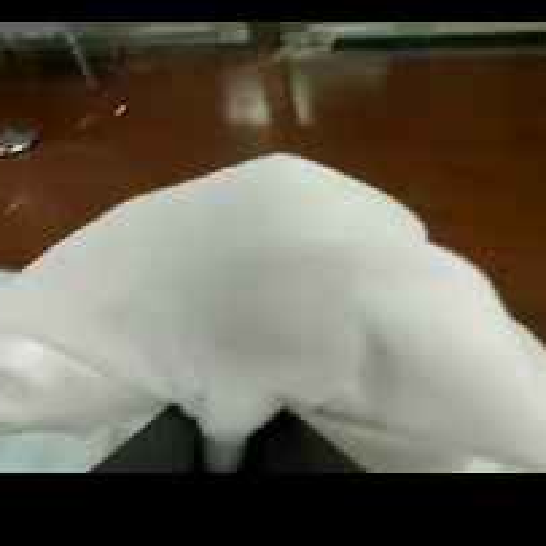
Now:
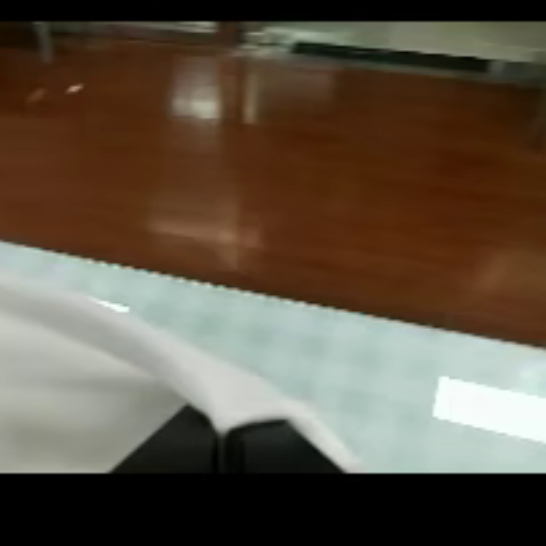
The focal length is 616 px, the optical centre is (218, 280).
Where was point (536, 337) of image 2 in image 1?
out of view
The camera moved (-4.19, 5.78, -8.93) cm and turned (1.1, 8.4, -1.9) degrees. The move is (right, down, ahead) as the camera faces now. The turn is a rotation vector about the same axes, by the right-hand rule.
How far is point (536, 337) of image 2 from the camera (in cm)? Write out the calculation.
In image 1: out of view, so can't triangulate
Depth by eye: about 86.4 cm
